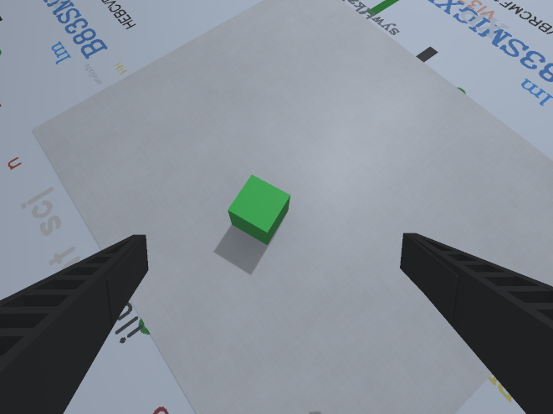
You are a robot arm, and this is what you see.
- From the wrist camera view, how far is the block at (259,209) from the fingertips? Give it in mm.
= 80
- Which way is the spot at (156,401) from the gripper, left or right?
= left
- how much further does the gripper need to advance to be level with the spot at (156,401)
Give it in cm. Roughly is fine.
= 4
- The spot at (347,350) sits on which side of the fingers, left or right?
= right
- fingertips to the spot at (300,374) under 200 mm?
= yes
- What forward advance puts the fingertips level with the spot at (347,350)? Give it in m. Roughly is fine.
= 0.05
